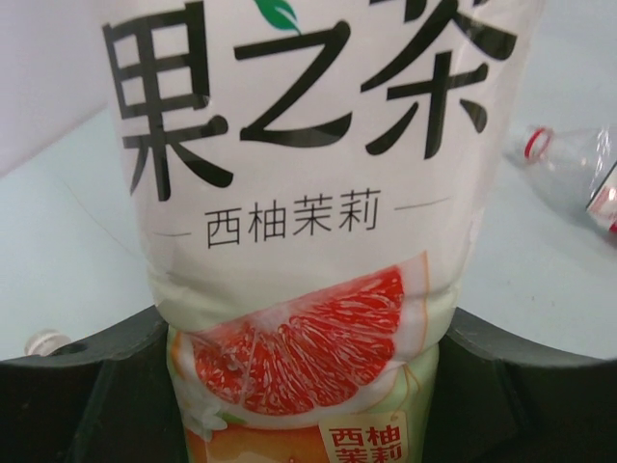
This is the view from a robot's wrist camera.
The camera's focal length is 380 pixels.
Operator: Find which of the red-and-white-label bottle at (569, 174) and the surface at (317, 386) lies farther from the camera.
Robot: The red-and-white-label bottle at (569, 174)
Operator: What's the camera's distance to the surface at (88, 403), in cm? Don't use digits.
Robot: Six centimetres
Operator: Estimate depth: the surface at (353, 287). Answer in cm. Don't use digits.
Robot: Seven centimetres
